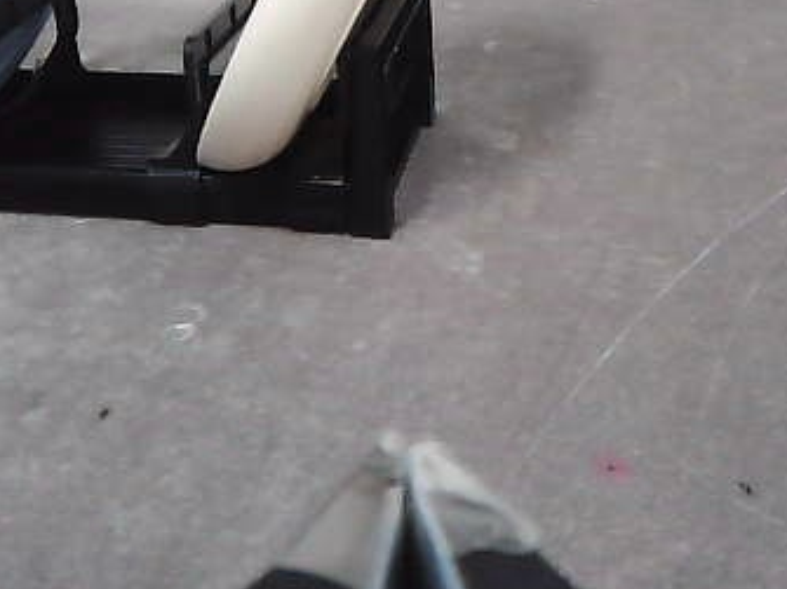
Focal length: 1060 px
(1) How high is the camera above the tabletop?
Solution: 21.7 cm
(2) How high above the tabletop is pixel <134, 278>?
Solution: 0.0 cm
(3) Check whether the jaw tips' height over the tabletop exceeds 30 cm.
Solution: No
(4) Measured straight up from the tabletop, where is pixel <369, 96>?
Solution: 5.9 cm
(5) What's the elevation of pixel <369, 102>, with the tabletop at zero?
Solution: 5.6 cm
